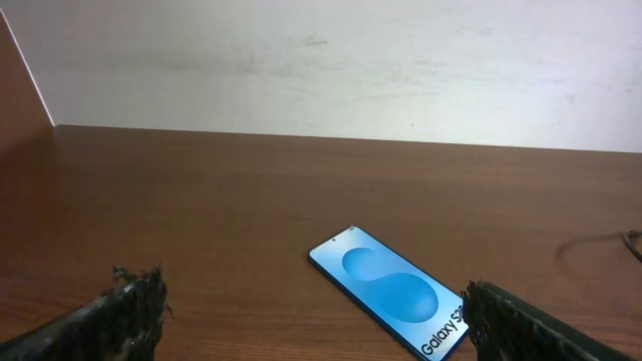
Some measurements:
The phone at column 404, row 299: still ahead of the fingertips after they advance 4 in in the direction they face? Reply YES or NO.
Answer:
YES.
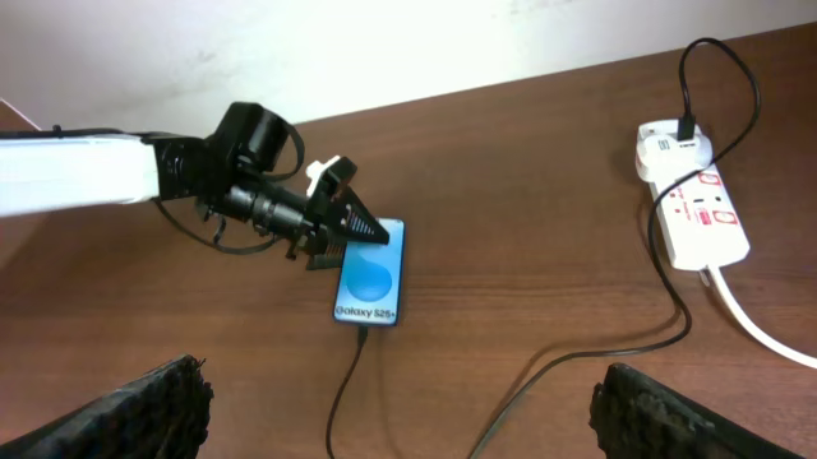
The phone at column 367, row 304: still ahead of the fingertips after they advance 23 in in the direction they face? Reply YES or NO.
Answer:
NO.
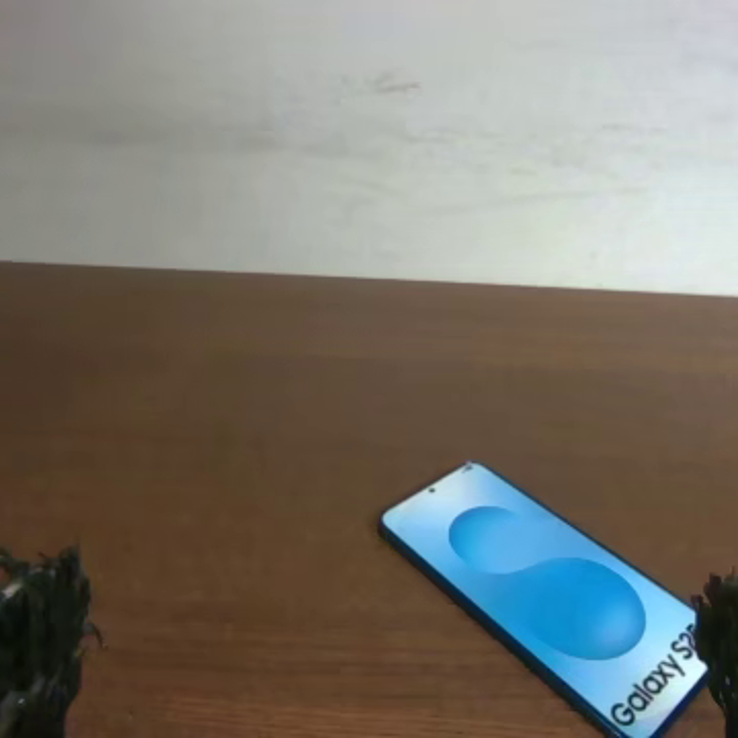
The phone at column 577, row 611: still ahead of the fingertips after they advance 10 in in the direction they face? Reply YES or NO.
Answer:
NO.
